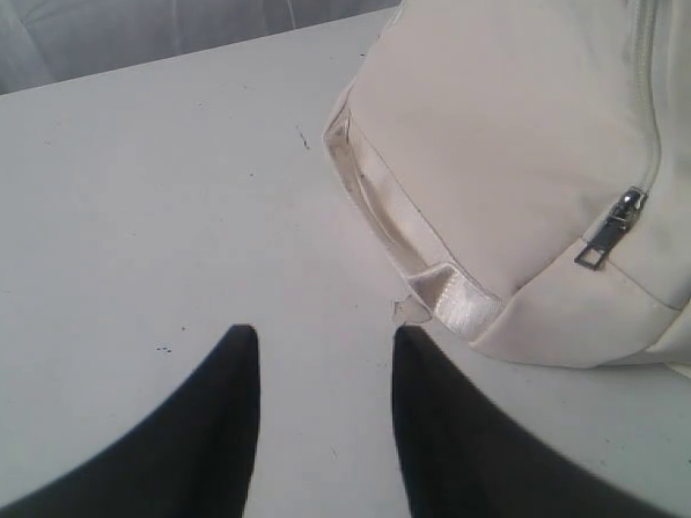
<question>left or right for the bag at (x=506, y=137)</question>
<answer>Right.</answer>
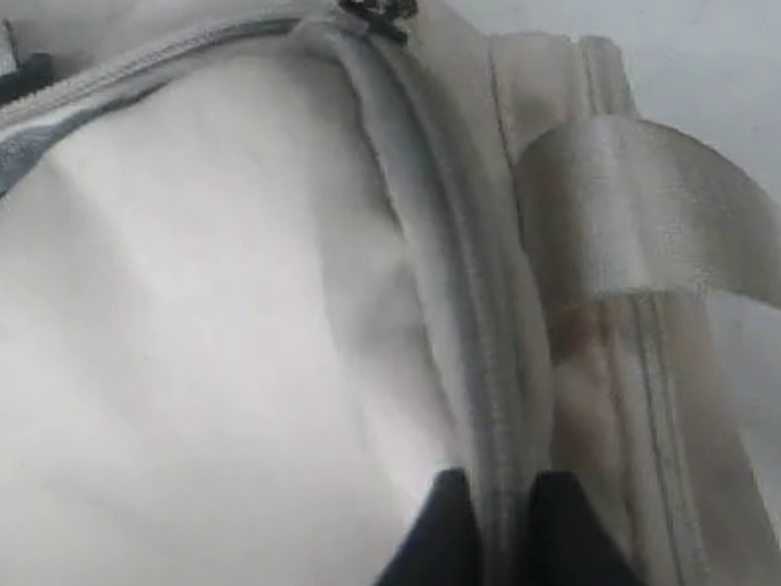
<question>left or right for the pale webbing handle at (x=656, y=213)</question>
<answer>Right.</answer>
